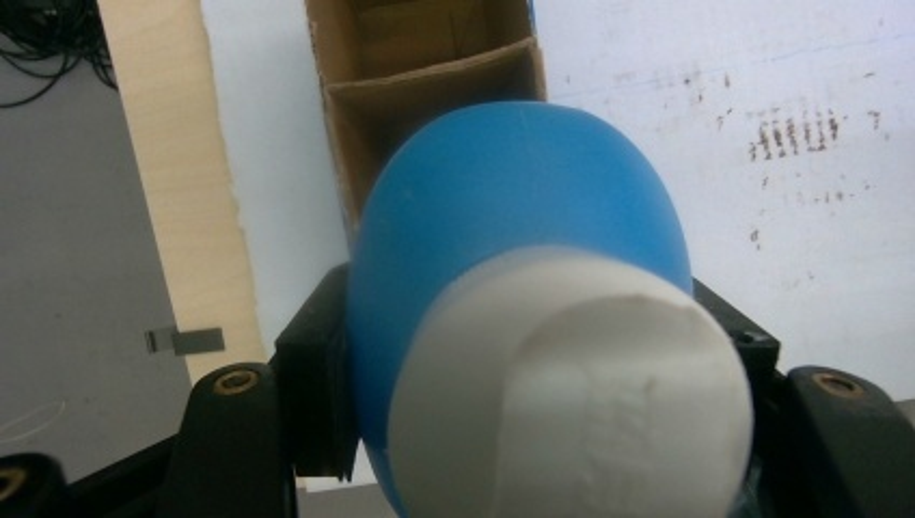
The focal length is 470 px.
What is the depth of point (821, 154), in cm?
37.4
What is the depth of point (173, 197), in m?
0.398
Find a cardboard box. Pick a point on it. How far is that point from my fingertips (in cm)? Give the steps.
Where the fingertips would meet: at (497, 290), depth ≈ 11.4 cm
Cardboard box: at (402, 78), depth ≈ 20.8 cm
Ahead = object depth - fingertip depth = 20.8 - 11.4 = 9.4 cm
Right of the fingertips ≈ -3.4 cm
Down from the fingertips ≈ -8.8 cm
Total distance = sqrt(ahead^2 + right^2 + down^2) = sqrt(9.4^2 + (-3.4)^2 + (-8.8)^2) = 13.3 cm
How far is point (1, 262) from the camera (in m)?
1.071
